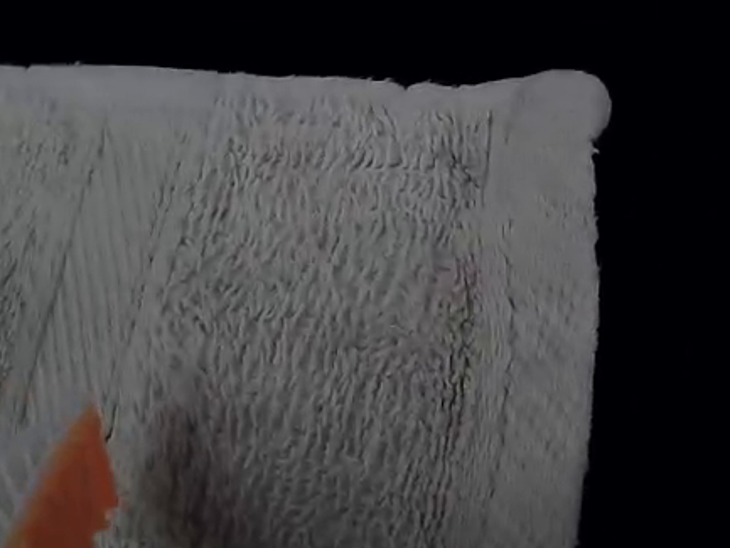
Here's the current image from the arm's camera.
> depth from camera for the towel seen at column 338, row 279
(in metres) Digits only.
0.128
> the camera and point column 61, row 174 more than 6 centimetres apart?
Yes.
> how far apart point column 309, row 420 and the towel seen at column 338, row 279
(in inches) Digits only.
0.8
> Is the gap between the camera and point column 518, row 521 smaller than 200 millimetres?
Yes.
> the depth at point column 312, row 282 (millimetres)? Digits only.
129
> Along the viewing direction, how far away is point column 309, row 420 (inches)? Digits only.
4.8
